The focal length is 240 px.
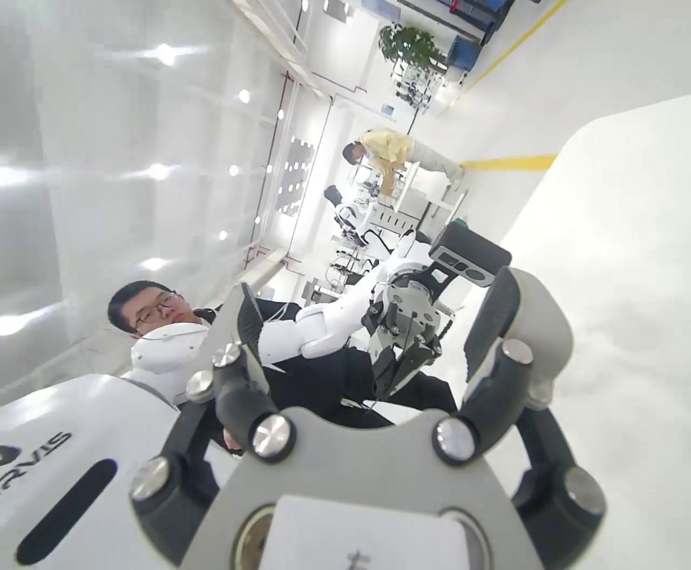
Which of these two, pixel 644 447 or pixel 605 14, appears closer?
pixel 644 447

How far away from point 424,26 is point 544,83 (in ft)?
12.869

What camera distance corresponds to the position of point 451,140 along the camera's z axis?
4164mm

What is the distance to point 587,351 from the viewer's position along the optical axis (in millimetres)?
306

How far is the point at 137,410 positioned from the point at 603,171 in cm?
75.6

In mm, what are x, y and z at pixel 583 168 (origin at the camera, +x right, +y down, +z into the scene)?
(384, -174, 425)

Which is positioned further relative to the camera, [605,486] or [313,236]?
[313,236]

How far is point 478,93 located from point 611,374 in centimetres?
464.4

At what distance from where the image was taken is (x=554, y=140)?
1.604 meters

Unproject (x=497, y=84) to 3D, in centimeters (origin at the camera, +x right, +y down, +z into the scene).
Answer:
(167.0, -232.6, 306.8)

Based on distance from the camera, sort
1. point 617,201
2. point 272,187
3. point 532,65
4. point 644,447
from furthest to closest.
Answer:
point 272,187 > point 532,65 > point 617,201 > point 644,447

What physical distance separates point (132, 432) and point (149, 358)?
0.551ft

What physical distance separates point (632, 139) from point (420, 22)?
19.649 ft

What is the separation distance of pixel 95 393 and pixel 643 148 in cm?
81.0

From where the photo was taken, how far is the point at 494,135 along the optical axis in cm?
255.3

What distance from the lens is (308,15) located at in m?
5.925

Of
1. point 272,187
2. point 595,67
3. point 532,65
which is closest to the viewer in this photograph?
point 595,67

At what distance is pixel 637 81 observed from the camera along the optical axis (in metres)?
1.171

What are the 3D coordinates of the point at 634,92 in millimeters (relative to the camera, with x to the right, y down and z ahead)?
(1315, -858, 1171)

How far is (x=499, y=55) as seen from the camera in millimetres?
3392

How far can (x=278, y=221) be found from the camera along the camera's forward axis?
7208 mm

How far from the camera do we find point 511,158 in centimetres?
205.0

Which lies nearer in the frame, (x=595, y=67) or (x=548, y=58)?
(x=595, y=67)
